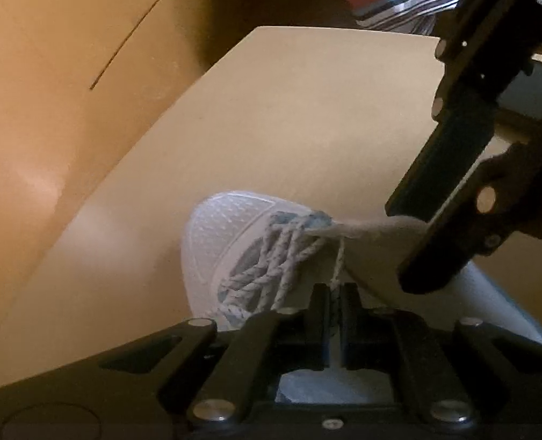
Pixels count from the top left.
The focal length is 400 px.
Which one is deeper in the image, pixel (418,356) or pixel (294,174)?
A: pixel (294,174) B: pixel (418,356)
Answer: A
From this vantage point, how far off is pixel (365,188)?
A: 39.5 inches B: 73.7 inches C: 11.4 inches D: 21.2 inches
Answer: C
i need the depth for pixel (471,114)
A: 5.2 inches B: 3.0 inches C: 1.7 inches D: 1.0 inches
Answer: A
How distant is pixel (294,174) from pixel (68,150)?
A: 32.6 inches B: 20.9 inches C: 50.8 inches D: 13.4 inches
Answer: D
